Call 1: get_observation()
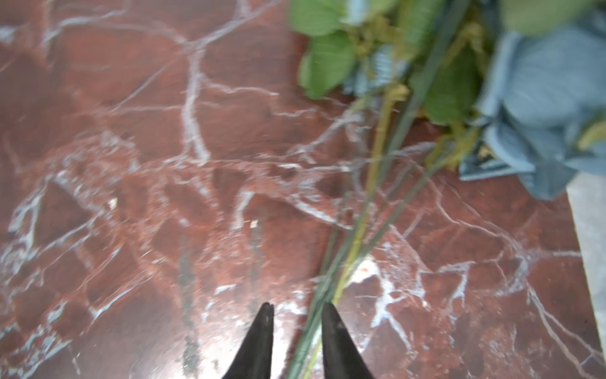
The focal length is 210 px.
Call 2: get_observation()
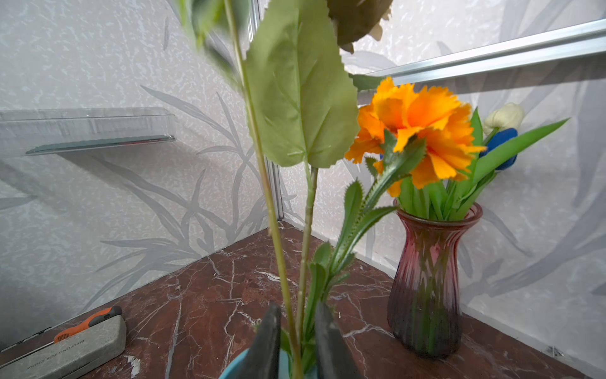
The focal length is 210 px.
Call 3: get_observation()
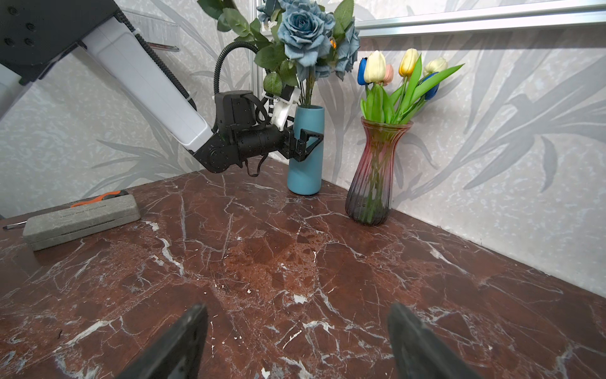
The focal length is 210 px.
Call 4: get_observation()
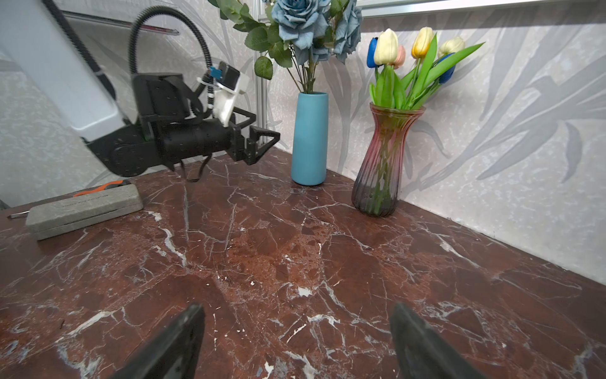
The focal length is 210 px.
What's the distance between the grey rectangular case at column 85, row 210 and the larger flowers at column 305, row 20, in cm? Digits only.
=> 51.2
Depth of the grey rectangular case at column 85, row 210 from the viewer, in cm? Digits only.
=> 39.8
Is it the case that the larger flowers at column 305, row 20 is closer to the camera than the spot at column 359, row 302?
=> no
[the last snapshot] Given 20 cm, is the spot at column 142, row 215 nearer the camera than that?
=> no
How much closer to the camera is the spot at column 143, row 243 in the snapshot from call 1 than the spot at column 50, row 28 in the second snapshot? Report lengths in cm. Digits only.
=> 27.2
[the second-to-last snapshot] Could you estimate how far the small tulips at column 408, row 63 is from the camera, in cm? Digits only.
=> 40.1
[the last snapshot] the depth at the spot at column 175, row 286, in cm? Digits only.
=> 31.1
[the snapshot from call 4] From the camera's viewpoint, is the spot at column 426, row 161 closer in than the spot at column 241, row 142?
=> no
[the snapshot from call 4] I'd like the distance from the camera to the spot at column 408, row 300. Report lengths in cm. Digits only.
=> 30.9
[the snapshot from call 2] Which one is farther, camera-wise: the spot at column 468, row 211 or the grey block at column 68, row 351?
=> grey block at column 68, row 351
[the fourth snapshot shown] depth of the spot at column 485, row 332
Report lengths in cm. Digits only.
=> 27.6
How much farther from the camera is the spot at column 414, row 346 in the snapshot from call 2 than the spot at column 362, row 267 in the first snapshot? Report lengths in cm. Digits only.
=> 15.9
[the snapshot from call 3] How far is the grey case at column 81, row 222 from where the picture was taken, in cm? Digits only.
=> 40.2
